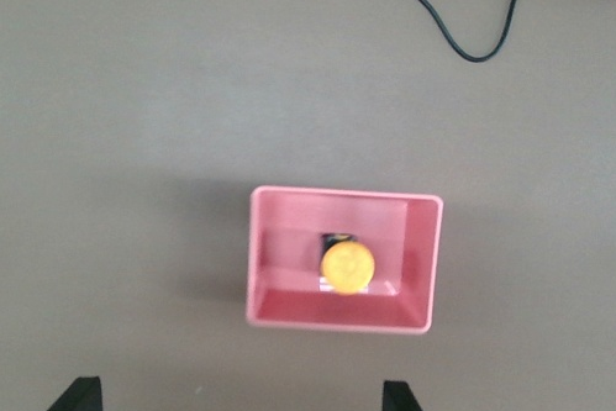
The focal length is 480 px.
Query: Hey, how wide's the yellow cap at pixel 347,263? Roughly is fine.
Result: 4 cm
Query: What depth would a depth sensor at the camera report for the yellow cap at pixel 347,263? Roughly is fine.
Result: 35 cm
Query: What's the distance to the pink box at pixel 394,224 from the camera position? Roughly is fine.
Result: 43 cm
